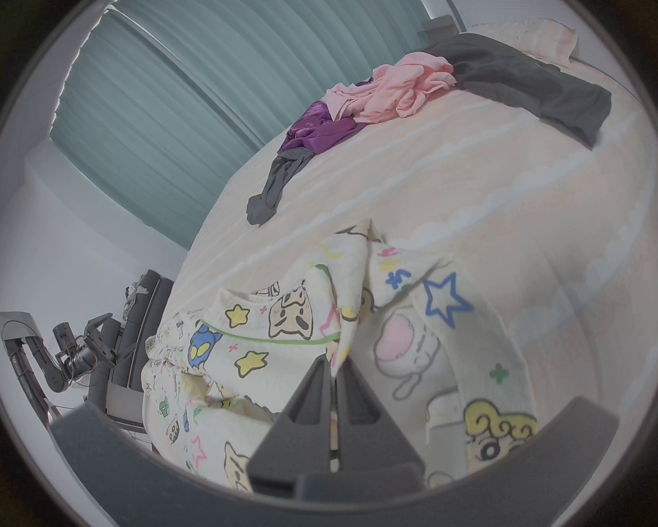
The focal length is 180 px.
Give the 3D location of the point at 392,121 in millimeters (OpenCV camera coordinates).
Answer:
(101, -223, 225)

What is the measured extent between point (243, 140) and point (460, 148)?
1582mm

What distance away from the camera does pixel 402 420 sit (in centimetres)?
6.4

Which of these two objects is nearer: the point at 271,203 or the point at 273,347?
the point at 273,347

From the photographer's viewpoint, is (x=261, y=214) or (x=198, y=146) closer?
(x=261, y=214)

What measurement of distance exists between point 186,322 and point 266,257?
0.634 feet

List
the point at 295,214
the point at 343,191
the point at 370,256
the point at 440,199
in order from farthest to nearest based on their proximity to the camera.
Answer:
the point at 295,214 > the point at 343,191 > the point at 440,199 > the point at 370,256

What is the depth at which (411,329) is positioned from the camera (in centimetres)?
8.7

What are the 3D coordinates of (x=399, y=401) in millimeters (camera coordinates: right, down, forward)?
(35, 68, 70)

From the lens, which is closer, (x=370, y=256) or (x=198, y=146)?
(x=370, y=256)

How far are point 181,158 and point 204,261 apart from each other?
5.038ft

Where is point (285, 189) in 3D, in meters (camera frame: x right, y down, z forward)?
(-0.074, -0.130, 0.291)

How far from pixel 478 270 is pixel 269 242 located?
0.219 meters

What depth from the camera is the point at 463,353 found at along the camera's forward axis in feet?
0.202

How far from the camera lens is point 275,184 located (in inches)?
12.02

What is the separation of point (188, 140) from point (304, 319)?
1.815m

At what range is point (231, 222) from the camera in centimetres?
40.0

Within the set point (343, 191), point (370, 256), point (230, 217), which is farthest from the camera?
point (230, 217)

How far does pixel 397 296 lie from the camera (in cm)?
9.8

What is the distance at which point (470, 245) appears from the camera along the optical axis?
0.088m

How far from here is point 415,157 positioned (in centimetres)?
15.4

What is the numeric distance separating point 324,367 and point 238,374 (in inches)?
2.51

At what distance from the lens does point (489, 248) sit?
80 millimetres
